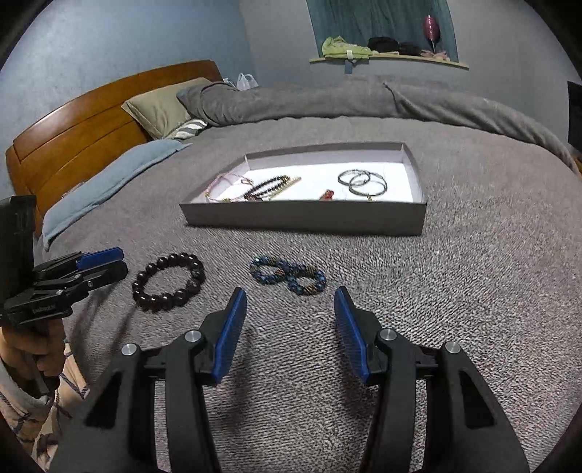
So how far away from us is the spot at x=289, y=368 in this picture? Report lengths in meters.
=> 0.119
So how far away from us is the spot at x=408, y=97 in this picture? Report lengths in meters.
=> 0.541
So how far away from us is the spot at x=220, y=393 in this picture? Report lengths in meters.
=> 0.116
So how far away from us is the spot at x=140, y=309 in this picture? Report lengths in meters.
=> 0.177
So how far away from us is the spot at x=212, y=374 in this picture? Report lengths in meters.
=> 0.061
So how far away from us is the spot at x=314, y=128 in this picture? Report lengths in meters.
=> 0.590
